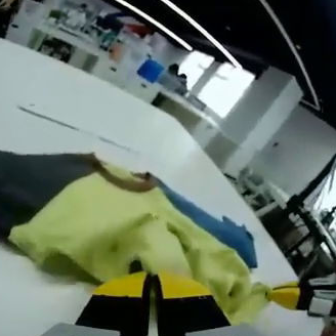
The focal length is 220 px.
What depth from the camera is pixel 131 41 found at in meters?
5.03

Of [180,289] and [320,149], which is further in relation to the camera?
[320,149]

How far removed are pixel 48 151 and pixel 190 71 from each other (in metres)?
6.34

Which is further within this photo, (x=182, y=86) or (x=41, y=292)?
(x=182, y=86)

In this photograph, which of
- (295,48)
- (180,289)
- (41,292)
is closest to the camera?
(180,289)

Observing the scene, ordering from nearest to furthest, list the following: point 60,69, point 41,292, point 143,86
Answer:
point 41,292
point 60,69
point 143,86

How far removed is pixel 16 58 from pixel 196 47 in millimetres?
6524

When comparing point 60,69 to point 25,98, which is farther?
point 60,69

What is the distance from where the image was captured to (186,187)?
51.1 cm

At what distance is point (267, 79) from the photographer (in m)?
4.08

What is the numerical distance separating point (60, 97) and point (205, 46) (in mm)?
6340

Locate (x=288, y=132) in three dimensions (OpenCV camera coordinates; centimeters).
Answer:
(290.6, -87.9, 463.2)

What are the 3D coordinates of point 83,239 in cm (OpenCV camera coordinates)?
(-8.8, 7.4, 20.6)

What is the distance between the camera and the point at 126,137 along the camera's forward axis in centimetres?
52.3

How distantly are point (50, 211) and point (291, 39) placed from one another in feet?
12.36

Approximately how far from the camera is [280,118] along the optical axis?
4170 millimetres

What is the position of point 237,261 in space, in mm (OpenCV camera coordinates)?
(108, 140, 298)

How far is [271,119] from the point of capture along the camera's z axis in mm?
4080

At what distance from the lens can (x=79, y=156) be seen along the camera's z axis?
321mm

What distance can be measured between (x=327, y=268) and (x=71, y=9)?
684.8cm

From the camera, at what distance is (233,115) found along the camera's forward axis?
4.48m

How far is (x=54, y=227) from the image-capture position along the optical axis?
19.6cm

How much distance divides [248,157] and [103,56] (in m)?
3.48
